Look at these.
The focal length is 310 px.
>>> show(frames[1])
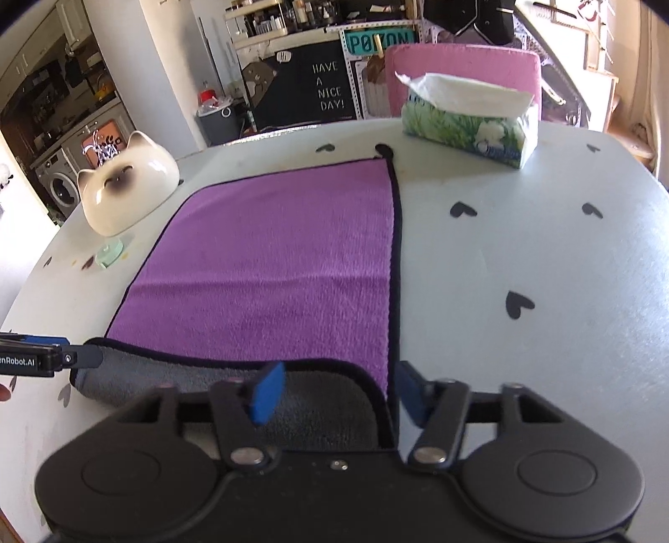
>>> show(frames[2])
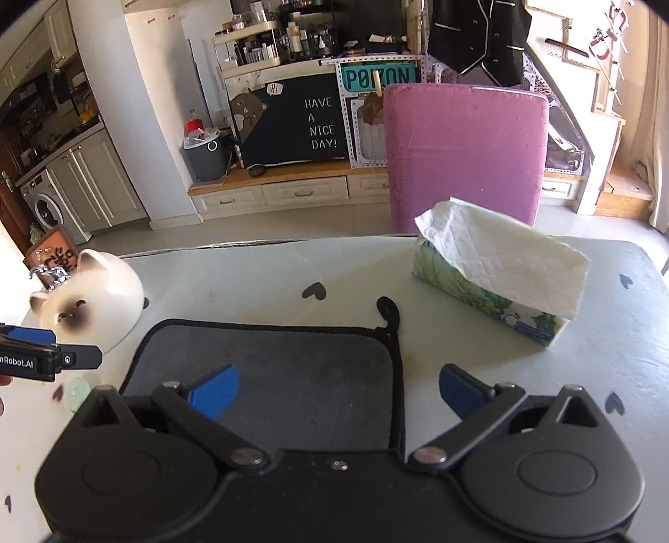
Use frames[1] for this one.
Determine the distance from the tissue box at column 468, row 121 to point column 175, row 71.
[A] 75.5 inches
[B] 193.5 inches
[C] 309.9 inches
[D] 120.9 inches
[A]
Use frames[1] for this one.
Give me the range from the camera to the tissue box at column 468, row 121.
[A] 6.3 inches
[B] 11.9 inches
[B]
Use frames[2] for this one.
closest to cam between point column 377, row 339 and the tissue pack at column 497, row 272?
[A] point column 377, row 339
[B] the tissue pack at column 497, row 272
[B]
